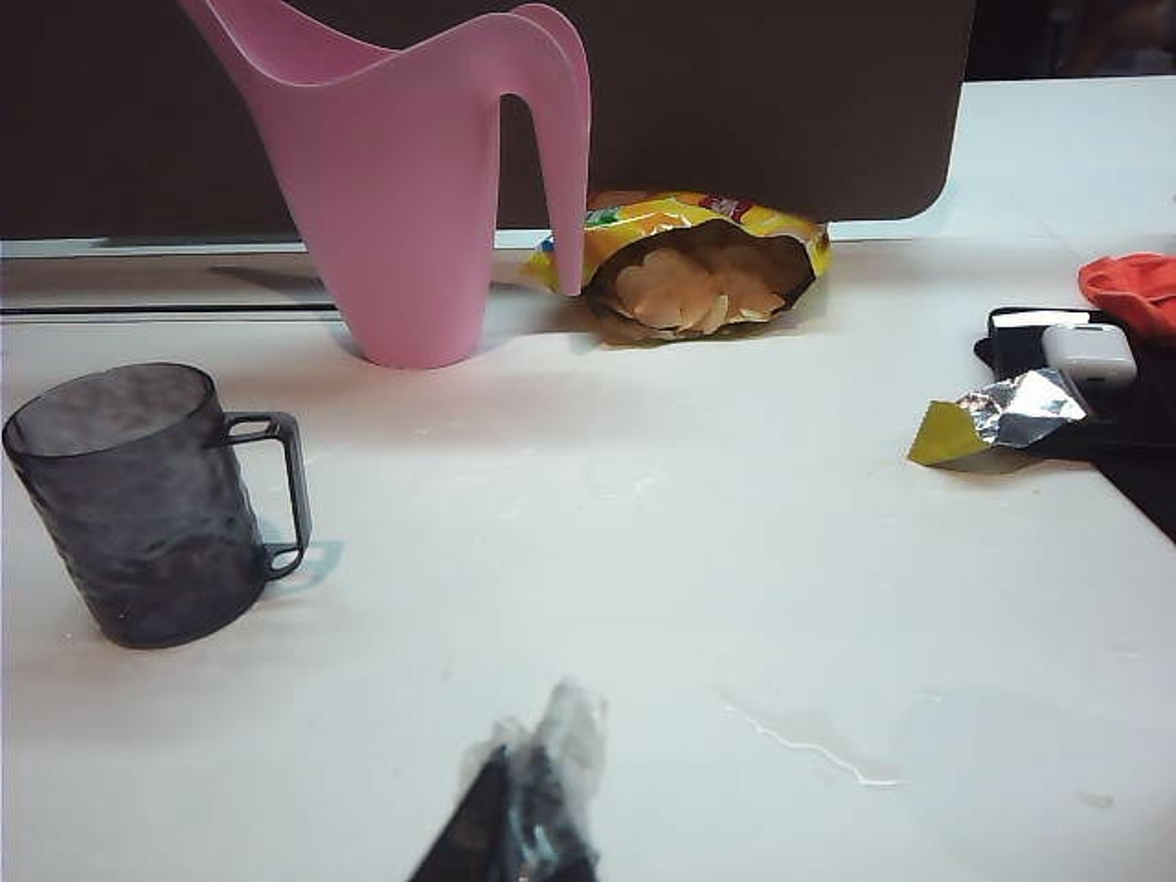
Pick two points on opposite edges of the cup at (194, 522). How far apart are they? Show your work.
Actual span ~ 11.8 cm
Edge pixels: (115, 369), (241, 612)
Span in pixels = sqrt((241 - 115)**2 + (612 - 369)**2) = 274 px
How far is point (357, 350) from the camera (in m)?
0.598
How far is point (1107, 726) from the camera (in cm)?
29.2
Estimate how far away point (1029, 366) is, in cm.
49.9
